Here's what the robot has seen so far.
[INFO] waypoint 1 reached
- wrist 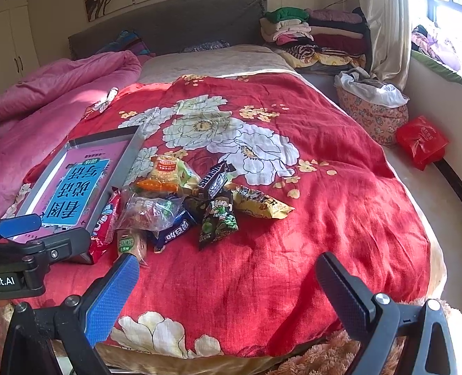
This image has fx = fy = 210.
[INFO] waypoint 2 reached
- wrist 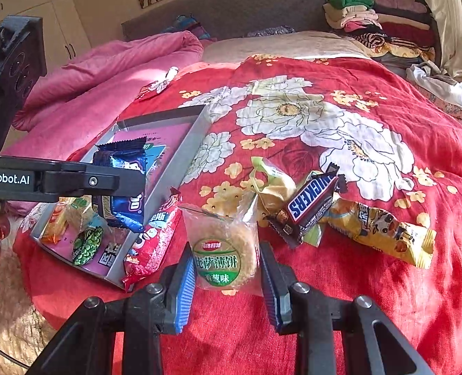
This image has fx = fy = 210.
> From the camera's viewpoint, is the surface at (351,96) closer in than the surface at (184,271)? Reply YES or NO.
NO
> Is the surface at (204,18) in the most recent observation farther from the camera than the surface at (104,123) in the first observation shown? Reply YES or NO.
YES
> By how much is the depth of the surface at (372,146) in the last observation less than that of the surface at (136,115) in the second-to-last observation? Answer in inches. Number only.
12.6
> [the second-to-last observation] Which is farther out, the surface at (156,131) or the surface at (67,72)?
surface at (67,72)
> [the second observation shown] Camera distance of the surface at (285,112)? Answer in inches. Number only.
12.5
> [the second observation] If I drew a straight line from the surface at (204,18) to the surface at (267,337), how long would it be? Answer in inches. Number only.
89.3
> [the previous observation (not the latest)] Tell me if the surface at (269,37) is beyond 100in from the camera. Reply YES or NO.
NO
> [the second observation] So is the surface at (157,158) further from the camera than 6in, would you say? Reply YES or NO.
YES
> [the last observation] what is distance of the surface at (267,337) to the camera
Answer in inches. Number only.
4.6
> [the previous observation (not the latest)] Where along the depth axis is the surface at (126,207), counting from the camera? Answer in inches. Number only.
9.3
